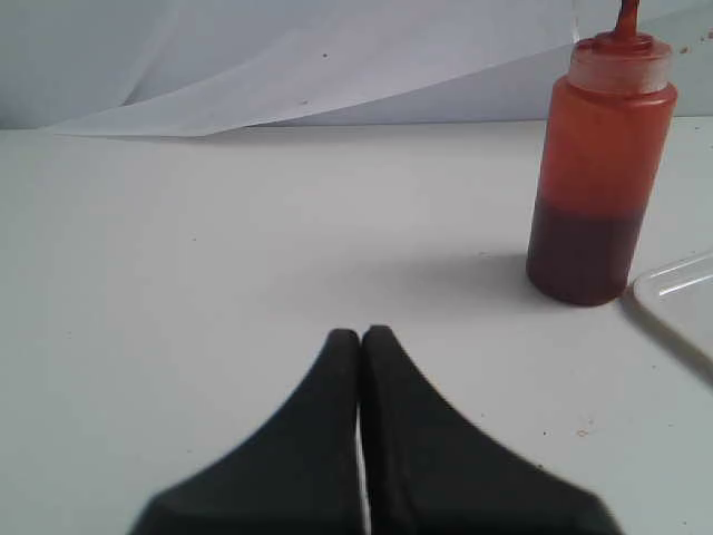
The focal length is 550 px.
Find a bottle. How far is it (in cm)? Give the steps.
Position in the image: (613, 105)
Edge pixels: (546, 136), (657, 166)
Size in pixels = √((657 − 546)² + (166 − 136)²) = 115 px
True size ≈ 6.6 cm
Distance = focal length × true size ÷ size in pixels = 550 × 6.6 ÷ 115 = 31.6 cm
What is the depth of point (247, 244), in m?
0.461
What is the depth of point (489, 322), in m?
0.367
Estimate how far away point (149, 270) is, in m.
0.438
